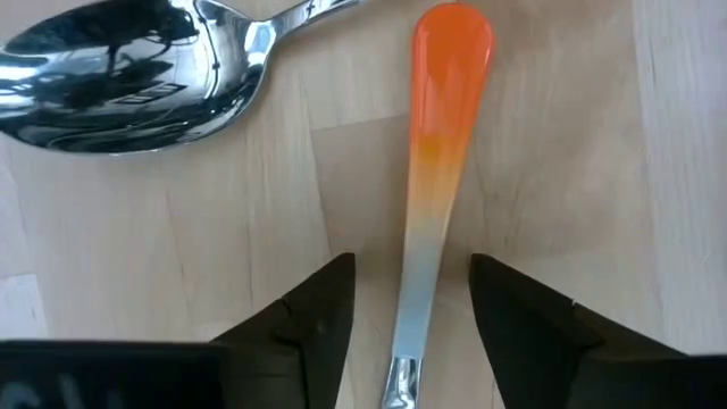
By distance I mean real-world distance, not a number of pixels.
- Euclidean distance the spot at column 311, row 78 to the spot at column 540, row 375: 0.093 meters.
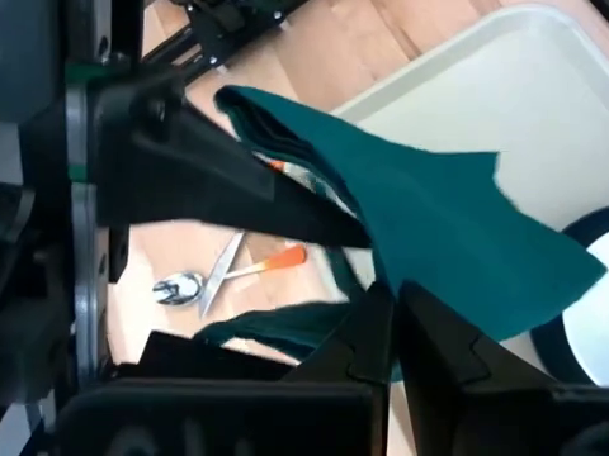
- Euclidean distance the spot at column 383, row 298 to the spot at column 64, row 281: 0.088 meters.
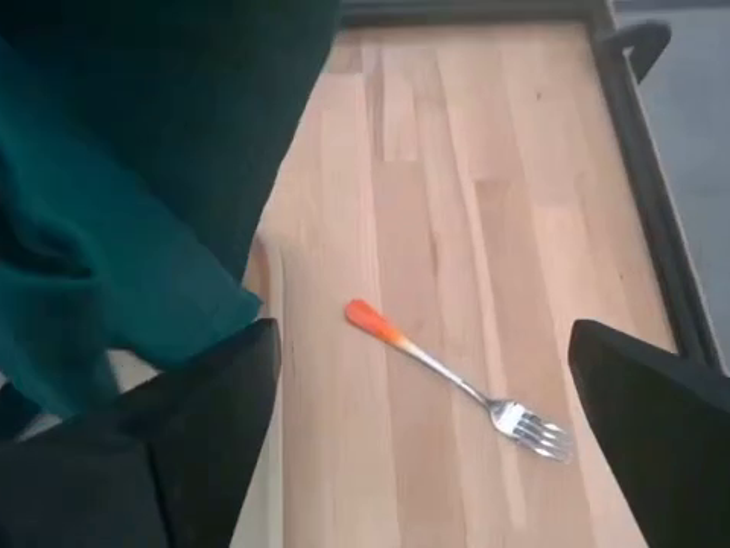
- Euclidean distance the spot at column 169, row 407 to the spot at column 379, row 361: 0.333 meters.
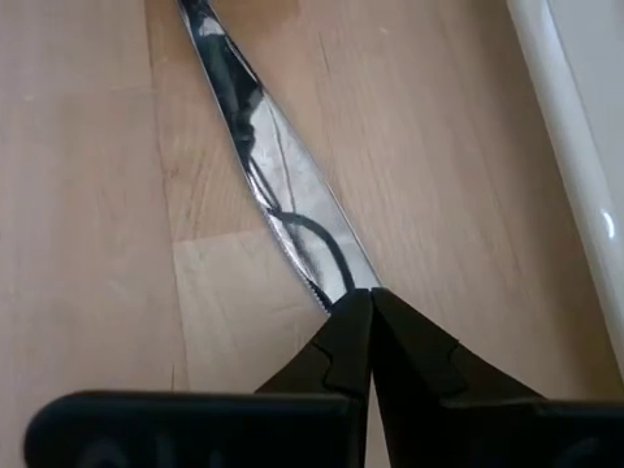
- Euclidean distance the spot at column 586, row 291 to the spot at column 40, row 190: 0.125 meters.
